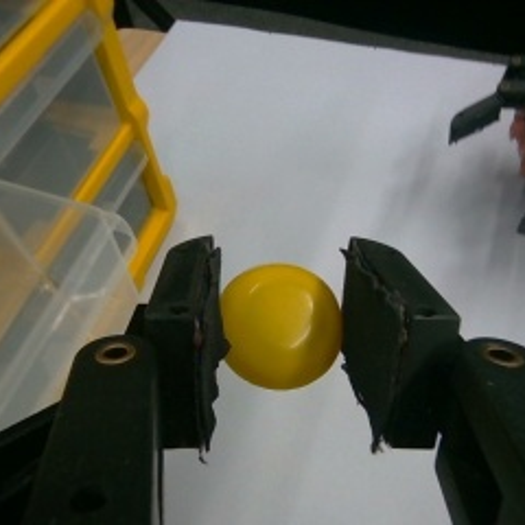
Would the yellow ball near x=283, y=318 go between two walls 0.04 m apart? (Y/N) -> Y
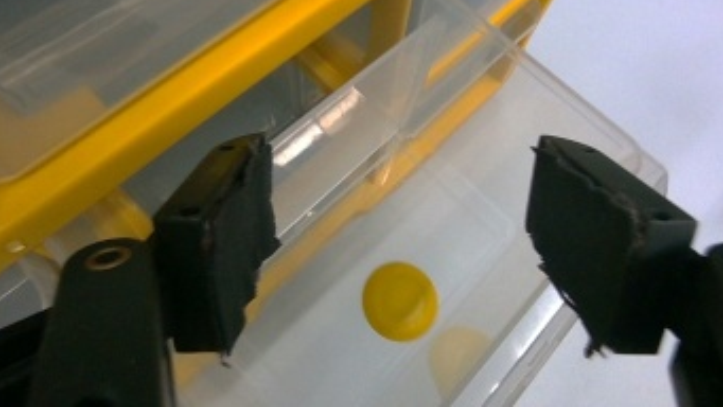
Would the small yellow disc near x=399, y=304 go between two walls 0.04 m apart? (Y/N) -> Y
